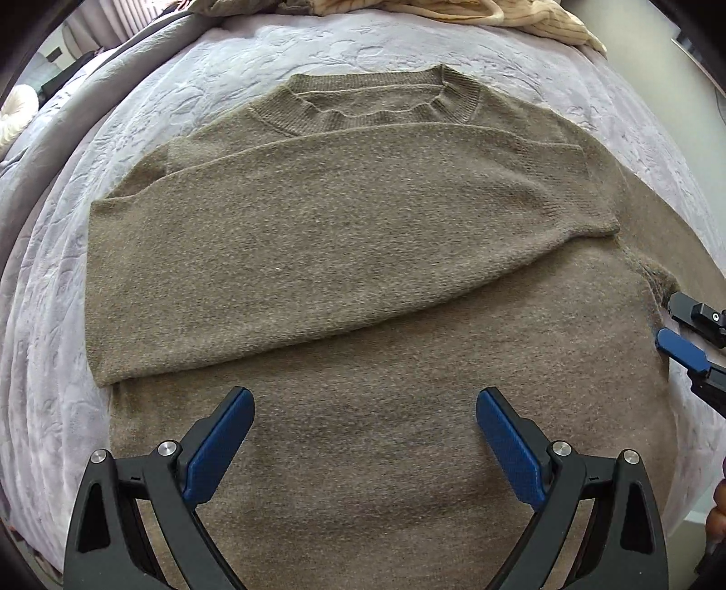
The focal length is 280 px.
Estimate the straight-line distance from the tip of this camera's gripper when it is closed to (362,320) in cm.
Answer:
3.0

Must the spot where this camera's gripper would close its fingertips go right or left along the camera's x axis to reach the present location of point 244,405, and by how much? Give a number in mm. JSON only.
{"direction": "left", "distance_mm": 50}

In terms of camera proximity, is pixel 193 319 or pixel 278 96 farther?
pixel 278 96

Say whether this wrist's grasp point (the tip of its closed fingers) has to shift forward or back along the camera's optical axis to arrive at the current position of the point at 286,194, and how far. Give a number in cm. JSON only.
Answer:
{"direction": "forward", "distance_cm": 2.8}

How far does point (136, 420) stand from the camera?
127mm

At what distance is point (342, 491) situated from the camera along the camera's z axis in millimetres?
119

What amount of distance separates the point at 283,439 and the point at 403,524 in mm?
77

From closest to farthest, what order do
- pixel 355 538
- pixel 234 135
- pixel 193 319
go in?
1. pixel 355 538
2. pixel 193 319
3. pixel 234 135

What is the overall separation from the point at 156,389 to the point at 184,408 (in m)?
0.03

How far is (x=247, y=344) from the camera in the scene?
0.446ft

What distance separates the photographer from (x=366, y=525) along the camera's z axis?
0.363 ft

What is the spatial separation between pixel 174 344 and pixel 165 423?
0.165 ft

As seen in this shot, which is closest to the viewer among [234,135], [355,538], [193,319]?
[355,538]

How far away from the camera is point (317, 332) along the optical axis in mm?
137

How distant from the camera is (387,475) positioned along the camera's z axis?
0.12 metres

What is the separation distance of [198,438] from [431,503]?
112 mm

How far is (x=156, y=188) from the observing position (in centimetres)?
15.6

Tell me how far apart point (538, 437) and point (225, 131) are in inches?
10.97

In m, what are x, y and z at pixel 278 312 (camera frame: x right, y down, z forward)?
(-0.044, 0.002, 0.141)

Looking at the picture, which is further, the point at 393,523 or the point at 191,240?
the point at 191,240

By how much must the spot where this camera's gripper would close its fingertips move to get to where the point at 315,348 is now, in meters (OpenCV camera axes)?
(-0.025, -0.014, 0.013)

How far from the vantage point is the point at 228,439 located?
0.09 meters

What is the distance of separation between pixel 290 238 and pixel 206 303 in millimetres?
61

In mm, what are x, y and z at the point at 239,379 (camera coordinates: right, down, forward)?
(-67, 38, 137)

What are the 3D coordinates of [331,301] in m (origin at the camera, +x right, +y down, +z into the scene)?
(-0.016, -0.004, 0.142)

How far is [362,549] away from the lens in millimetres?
106
